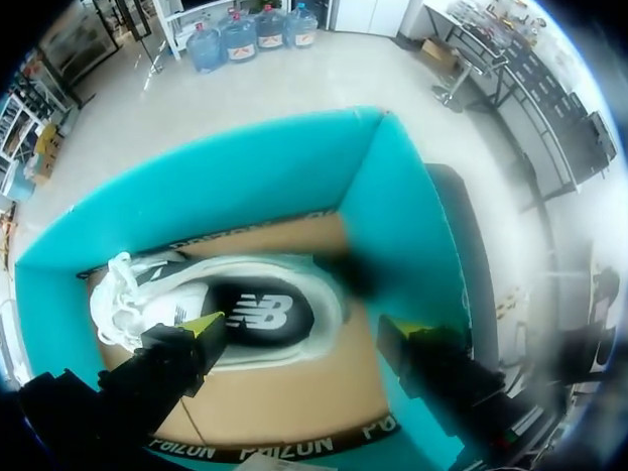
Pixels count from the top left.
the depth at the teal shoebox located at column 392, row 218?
The camera is 13.0 cm from the teal shoebox located at column 392, row 218.

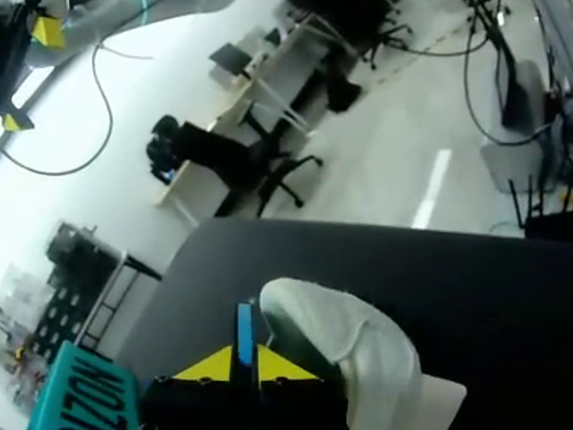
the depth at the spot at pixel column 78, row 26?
The camera is 37.6 cm from the spot at pixel column 78, row 26.

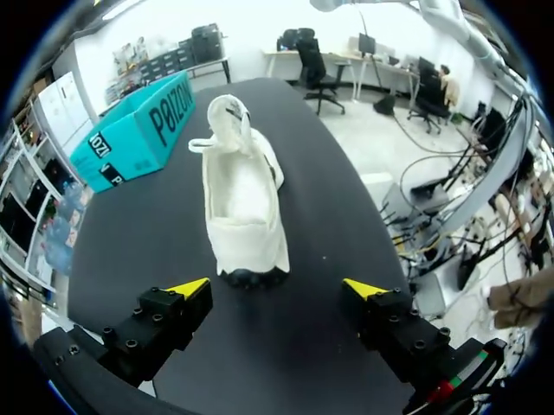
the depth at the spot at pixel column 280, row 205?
The camera is 28.3 cm from the spot at pixel column 280, row 205.

